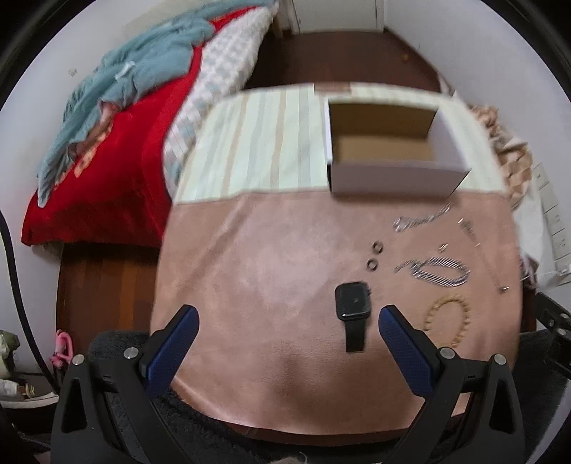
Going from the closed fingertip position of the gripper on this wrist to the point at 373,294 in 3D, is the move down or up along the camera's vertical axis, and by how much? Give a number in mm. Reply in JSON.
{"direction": "down", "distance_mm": 25}

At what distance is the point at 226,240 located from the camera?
0.292 m

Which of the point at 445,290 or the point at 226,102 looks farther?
the point at 226,102

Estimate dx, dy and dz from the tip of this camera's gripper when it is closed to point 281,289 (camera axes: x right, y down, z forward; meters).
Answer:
(-0.007, 0.021, 0.128)

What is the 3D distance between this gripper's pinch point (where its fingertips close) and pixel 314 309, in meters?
0.125

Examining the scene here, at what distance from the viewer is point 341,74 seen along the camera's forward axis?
1.038 m

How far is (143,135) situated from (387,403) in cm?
61.5

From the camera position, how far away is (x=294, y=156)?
315 mm

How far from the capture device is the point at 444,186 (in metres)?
0.226

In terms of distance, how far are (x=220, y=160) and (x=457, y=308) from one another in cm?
42.1

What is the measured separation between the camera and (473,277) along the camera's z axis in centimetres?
21.0

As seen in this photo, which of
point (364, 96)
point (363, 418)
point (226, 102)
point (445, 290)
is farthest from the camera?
point (226, 102)

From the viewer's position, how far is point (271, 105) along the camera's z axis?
369 mm

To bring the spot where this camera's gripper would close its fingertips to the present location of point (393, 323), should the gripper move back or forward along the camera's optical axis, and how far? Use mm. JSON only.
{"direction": "back", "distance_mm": 38}

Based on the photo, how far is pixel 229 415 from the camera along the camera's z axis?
21.4 cm

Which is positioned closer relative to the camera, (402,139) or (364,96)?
(402,139)

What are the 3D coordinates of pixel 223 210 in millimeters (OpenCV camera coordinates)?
(-92, -46, 308)

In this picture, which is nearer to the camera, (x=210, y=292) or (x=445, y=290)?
(x=445, y=290)

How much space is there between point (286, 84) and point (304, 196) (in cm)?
119.1

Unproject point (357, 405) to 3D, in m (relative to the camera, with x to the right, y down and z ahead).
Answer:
(0.083, 0.192, 0.195)

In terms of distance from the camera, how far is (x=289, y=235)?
0.911 feet

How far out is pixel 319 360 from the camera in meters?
0.223

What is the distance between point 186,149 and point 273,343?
0.369m

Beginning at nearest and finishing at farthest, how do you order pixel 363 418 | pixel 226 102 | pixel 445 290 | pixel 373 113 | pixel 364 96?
1. pixel 363 418
2. pixel 445 290
3. pixel 373 113
4. pixel 364 96
5. pixel 226 102

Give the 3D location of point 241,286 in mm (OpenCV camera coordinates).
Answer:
(-57, 55, 269)

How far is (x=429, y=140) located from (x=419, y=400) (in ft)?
1.247

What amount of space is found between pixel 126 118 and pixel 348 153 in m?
0.597
